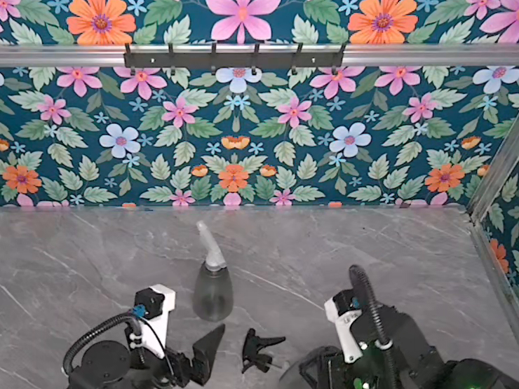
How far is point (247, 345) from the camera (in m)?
0.989
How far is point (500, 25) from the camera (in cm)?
92.4
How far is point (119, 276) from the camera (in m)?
1.109
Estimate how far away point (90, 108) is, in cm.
105.9
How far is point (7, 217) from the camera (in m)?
1.232
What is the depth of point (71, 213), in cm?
123.9
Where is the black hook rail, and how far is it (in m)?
(213, 59), 0.943 m
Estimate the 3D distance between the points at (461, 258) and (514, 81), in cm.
37.4
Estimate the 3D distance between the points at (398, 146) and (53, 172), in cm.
78.0
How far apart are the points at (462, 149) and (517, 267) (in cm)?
28.8
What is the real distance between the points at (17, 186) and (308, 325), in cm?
74.8
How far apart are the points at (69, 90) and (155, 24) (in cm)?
22.5
